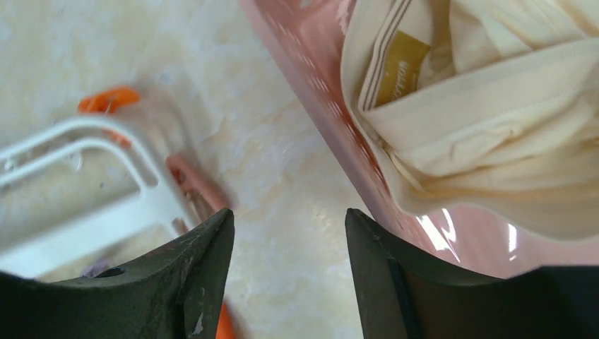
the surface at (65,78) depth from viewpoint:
23.3 cm.
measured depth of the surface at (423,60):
16.8 cm.
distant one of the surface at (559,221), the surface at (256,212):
The surface at (256,212).
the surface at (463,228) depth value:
20.1 cm.
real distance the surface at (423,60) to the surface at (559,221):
10.4 cm.
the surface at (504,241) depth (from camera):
19.8 cm.
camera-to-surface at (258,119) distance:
21.1 cm.
